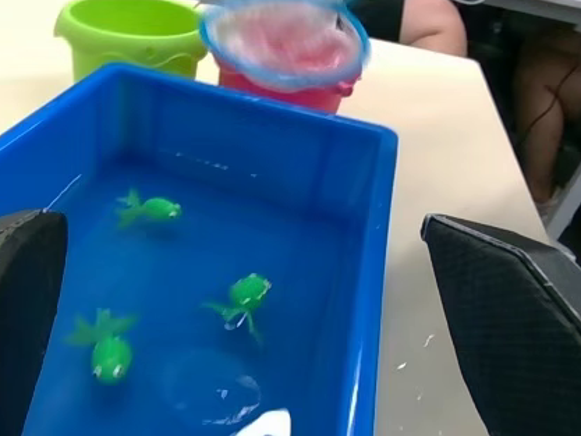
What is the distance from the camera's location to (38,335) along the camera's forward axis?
7.8 cm

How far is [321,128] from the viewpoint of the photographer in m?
0.316

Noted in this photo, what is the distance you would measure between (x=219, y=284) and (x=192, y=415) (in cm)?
7.6

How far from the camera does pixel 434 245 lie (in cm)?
9.9

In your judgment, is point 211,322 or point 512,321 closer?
point 512,321

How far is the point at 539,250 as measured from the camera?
0.078m

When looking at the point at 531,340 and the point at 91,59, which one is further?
the point at 91,59

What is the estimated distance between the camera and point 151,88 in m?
0.323

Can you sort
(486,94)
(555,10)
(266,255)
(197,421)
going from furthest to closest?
(555,10) > (486,94) > (266,255) > (197,421)

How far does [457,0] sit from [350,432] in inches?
40.30

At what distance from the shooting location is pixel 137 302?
0.862 ft

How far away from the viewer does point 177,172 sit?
1.165 feet

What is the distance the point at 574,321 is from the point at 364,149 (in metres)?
0.256

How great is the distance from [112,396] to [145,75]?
18.7 centimetres

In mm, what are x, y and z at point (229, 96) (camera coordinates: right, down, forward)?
(-37, -71, 316)

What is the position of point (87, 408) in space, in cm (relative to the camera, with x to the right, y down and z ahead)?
(-8.2, 7.7, 21.5)

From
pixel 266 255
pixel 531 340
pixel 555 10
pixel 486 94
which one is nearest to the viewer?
pixel 531 340

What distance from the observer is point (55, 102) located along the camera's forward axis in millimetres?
275

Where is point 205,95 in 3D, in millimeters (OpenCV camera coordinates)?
(-51, -73, 318)

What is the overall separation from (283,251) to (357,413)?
151 millimetres

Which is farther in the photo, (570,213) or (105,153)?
(570,213)

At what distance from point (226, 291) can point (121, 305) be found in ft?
0.174

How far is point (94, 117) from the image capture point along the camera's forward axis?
0.311 meters
